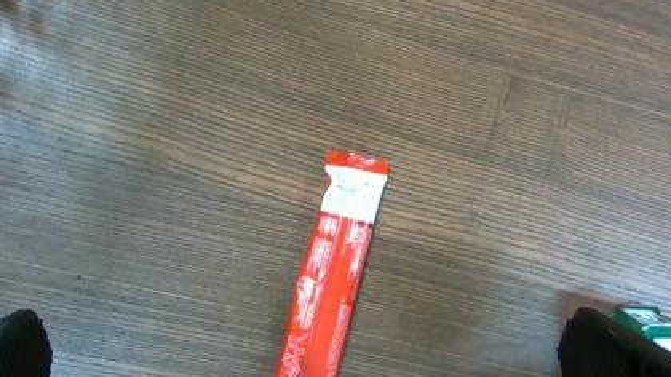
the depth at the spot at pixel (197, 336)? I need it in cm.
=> roughly 24.8cm
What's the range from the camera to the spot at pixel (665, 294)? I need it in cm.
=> roughly 29.5cm
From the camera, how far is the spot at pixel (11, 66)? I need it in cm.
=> roughly 23.4cm
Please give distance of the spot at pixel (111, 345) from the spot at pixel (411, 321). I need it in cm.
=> roughly 14.5cm
